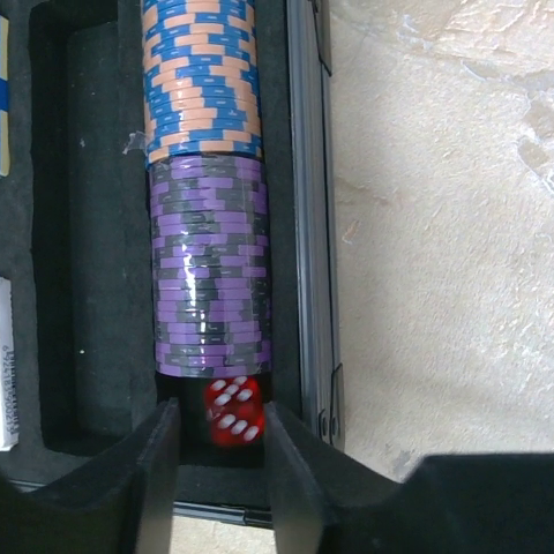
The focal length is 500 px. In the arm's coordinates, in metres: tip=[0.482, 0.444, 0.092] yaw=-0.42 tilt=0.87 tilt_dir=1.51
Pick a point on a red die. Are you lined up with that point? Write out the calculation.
Red die: pixel (236, 410)
Spot straight below the gripper: (243, 397)
Offset right in the picture ~ -0.002 m
Offset up in the picture ~ -0.004 m
Picture right, in the arm's axes = (cos(yaw), sin(yaw)) = (cos(-0.42), sin(-0.42)) = (0.913, -0.408)
Picture up, in the arm's axes = (-sin(yaw), cos(yaw)) = (0.408, 0.913)
Move = offset right * picture right + offset up * picture up = -0.002 * (0.913, -0.408) + (-0.004) * (0.408, 0.913) = (-0.003, -0.003) m
Goal = tip + move = (0.482, 0.444) + (-0.003, -0.003) = (0.479, 0.441) m
Distance to move = sqrt((-0.003)**2 + (-0.003)**2) = 0.004 m
Lined up (within 0.02 m)? 0.004 < 0.02, so yes
